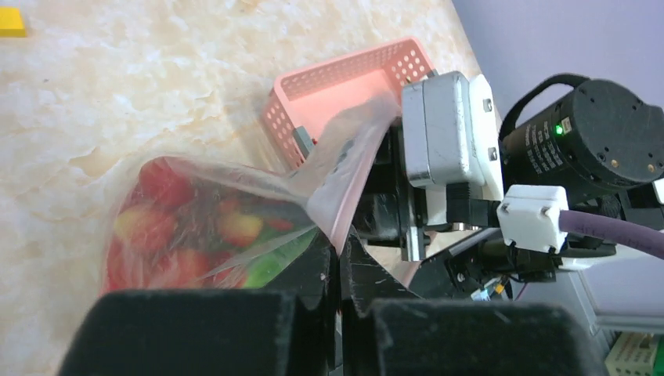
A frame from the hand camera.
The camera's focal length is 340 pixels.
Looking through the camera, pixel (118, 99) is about 373 millimetres away.
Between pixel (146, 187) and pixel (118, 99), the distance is 112 millimetres.
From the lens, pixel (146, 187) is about 347 millimetres away.
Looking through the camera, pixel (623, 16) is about 614 millimetres away.
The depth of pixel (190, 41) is 435 millimetres.
